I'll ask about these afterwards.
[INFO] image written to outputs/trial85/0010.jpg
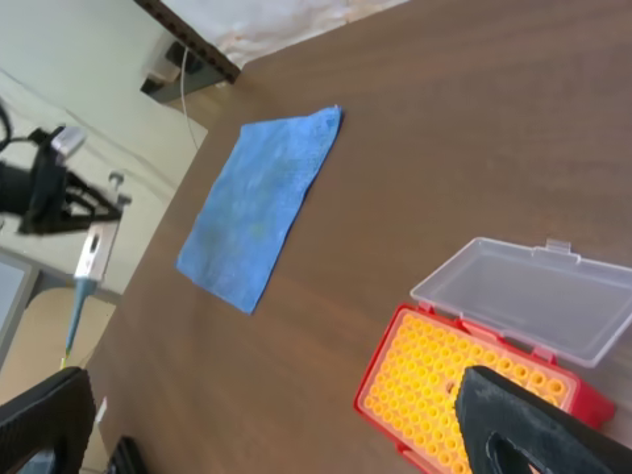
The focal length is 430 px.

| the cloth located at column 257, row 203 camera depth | 650 mm. |
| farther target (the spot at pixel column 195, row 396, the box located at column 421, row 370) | The spot at pixel column 195, row 396. |
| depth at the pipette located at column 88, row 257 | 489 mm. |
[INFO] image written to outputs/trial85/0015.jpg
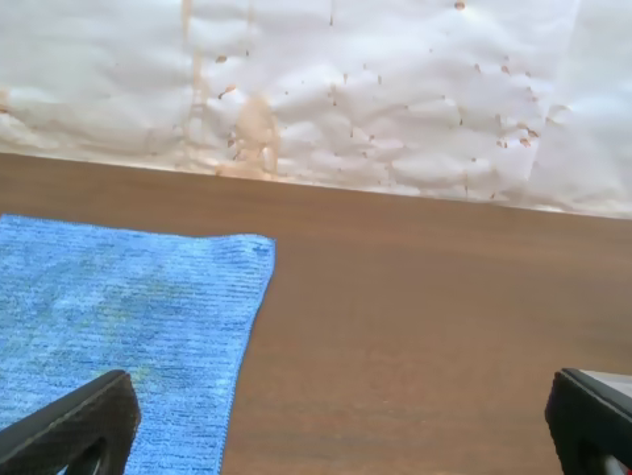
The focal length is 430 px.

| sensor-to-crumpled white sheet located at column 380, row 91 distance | 553 mm. |
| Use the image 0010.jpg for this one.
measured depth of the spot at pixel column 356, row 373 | 393 mm. |
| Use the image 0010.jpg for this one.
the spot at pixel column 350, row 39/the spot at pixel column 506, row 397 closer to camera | The spot at pixel column 506, row 397. |
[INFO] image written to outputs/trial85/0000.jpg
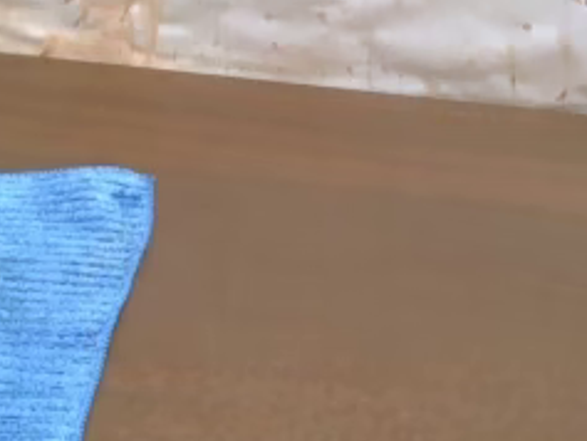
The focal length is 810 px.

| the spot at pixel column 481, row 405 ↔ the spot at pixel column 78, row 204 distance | 228 mm. |
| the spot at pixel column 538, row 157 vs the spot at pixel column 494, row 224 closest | The spot at pixel column 494, row 224. |
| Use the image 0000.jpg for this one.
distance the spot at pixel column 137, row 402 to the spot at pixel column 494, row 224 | 243 mm. |
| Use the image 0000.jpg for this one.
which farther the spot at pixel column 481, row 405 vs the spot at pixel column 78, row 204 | The spot at pixel column 78, row 204. |
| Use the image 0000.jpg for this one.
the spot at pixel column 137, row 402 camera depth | 326 mm. |
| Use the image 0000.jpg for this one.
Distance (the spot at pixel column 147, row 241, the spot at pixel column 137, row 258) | 20 mm. |
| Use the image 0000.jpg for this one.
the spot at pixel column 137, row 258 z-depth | 398 mm. |
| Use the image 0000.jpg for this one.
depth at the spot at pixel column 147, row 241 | 416 mm. |
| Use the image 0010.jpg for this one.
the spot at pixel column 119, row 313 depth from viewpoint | 882 mm. |
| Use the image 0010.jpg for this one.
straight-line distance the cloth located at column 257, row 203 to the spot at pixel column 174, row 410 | 317 mm. |
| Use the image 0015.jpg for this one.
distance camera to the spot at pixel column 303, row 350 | 336 mm. |
